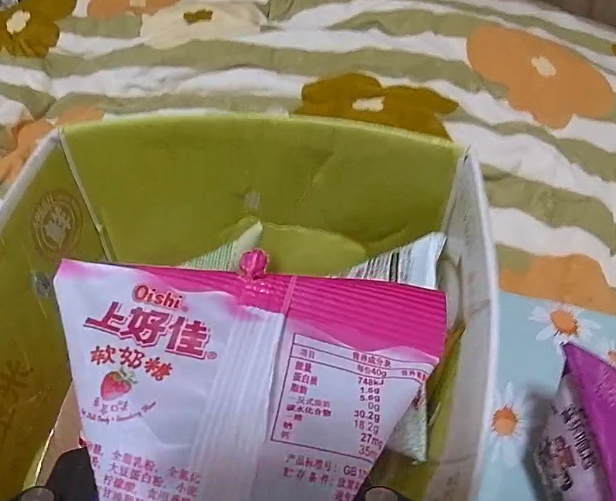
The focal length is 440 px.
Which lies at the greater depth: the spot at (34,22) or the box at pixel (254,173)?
The spot at (34,22).
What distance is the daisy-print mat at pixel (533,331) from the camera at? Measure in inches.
About 10.6 inches.
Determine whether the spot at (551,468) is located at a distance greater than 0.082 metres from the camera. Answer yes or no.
Yes.
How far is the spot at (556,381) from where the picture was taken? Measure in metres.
About 0.244 metres.
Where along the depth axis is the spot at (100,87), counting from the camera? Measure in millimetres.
About 741 millimetres.
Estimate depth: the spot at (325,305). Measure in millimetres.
About 104 millimetres.
